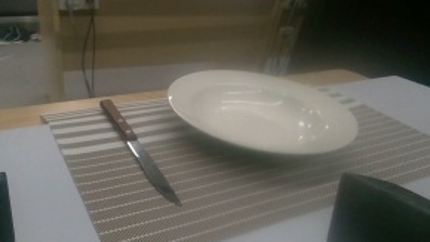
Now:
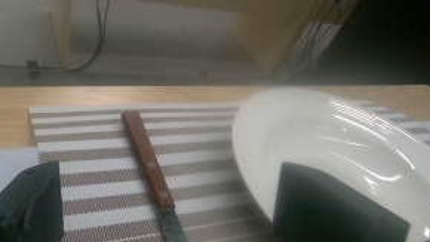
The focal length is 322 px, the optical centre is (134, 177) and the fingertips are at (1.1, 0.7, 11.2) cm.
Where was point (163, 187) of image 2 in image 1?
[127, 128]
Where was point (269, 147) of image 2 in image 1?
[195, 102]
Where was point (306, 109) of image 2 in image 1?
[217, 79]
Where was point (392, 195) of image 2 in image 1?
[274, 110]
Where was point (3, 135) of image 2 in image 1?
[26, 124]
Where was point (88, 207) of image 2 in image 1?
[84, 144]
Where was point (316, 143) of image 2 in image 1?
[226, 96]
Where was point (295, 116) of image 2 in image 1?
[210, 84]
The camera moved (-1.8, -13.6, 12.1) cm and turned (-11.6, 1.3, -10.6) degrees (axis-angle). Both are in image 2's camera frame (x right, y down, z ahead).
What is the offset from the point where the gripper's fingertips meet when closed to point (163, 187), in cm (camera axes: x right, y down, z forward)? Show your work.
Same point in image 1: (127, 128)
Lens distortion: small
Corrected for the turn = (127, 128) rotated by (11.6, -1.3, 10.6) degrees = (135, 57)
Shift in y = 57 - 187 = -130 px
Pixels from centre = 57 - 177 = -120 px
Depth = (focal length * move down - pixels from centre * move ahead) / shift = (322 * (-13.6) - (-120) * 12.1) / (-130) = (-4379.2 - (-1452)) / (-130) = -2927.2 / (-130) = 22.5 cm
Right of the camera = (x - centre x) * depth / focal length = (163 - 134) * 22.5 / 322 = 2.0 cm
Down from the camera = (y - centre y) * depth / focal length = (187 - 177) * 22.5 / 322 = 0.7 cm
From the fingertips = (right, down, depth) - fingertips = (2.0, 0.7, 22.5) - (1.1, 0.7, 11.2) = (0.9, 0.0, 11.3) cm
Between the fingers? no
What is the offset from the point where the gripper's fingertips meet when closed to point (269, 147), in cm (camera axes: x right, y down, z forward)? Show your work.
Same point in image 1: (195, 102)
Lens distortion: small
Corrected for the turn = (195, 102) rotated by (11.6, -1.3, 10.6) degrees = (211, 43)
Shift in y = 43 - 147 = -104 px
Pixels from centre = 43 - 177 = -134 px
Depth = (focal length * move down - pixels from centre * move ahead) / shift = (322 * (-13.6) - (-134) * 12.1) / (-104) = (-4379.2 - (-1621.4)) / (-104) = -2757.8 / (-104) = 26.5 cm
Right of the camera = (x - centre x) * depth / focal length = (269 - 134) * 26.5 / 322 = 11.1 cm
Down from the camera = (y - centre y) * depth / focal length = (147 - 177) * 26.5 / 322 = -2.5 cm
From the fingertips = (right, down, depth) - fingertips = (11.1, -2.5, 26.5) - (1.1, 0.7, 11.2) = (10.0, -3.2, 15.3) cm
Between the fingers? no
